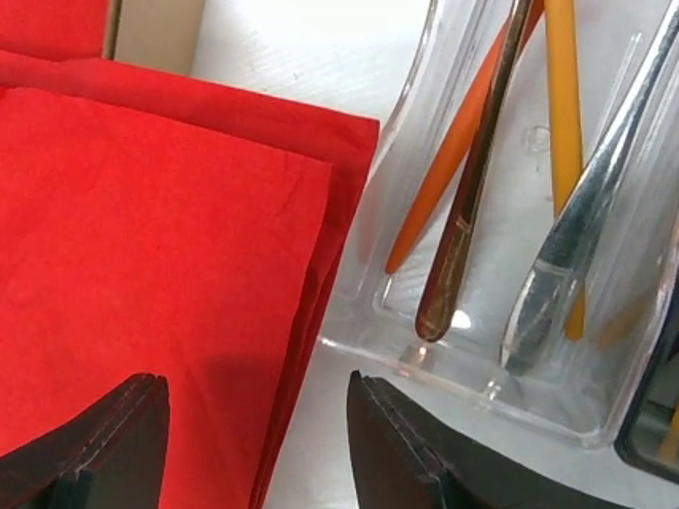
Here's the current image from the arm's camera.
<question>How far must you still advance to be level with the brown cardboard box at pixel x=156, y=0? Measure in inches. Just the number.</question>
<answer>5.2</answer>
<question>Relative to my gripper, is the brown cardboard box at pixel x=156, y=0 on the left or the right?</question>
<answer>left</answer>
